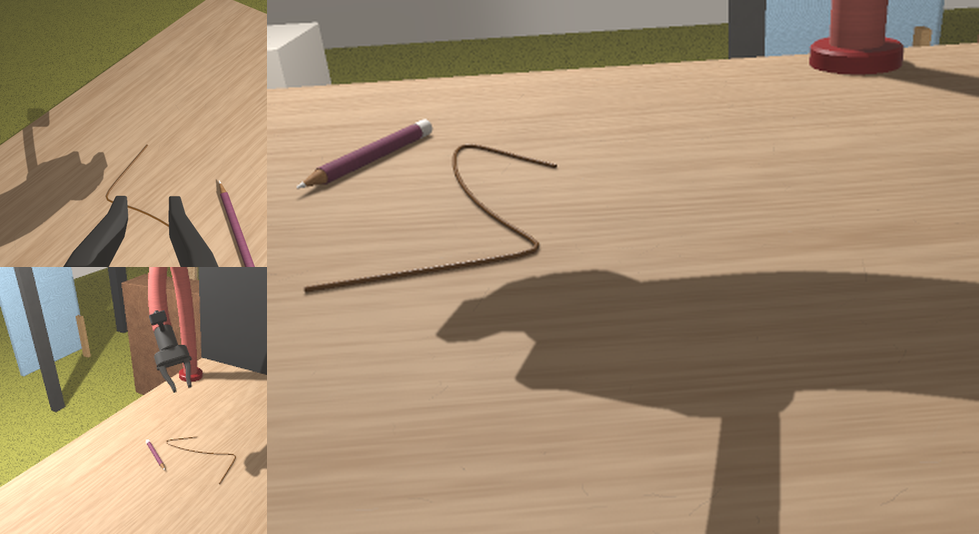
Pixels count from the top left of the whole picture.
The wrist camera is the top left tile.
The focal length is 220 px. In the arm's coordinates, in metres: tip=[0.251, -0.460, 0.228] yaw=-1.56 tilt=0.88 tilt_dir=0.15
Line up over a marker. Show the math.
Marker: at (236, 228)
Going straight down, the gripper lands at: (176, 232)
Offset right in the picture ≈ 0.090 m
Offset up in the picture ≈ 0.003 m
Picture right, in the arm's axes = (cos(yaw), sin(yaw)) = (cos(-1.56), sin(-1.56)) = (0.011, -1.000)
Picture up, in the arm's axes = (-sin(yaw), cos(yaw)) = (1.000, 0.011)
Move = offset right × picture right + offset up × picture up = 0.090 × (0.011, -1.000) + 0.003 × (1.000, 0.011) = (0.004, -0.090) m
Target = tip + move = (0.251, -0.460) + (0.004, -0.090) = (0.255, -0.550) m
Length of the move = √(0.004² + (-0.090)²) = 0.090 m
Lined up already (within 0.02 m)? 0.090 ≥ 0.02, so no
